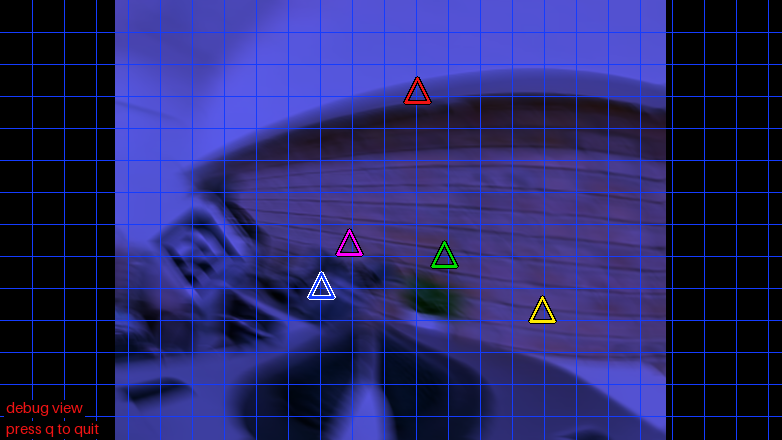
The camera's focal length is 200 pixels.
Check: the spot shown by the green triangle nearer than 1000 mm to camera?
Yep
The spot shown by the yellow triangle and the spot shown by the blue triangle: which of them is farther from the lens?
The spot shown by the yellow triangle
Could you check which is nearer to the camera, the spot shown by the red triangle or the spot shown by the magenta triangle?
The spot shown by the red triangle
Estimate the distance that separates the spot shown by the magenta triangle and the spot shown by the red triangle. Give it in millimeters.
About 548 mm
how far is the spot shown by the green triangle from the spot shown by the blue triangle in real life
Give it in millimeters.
About 426 mm
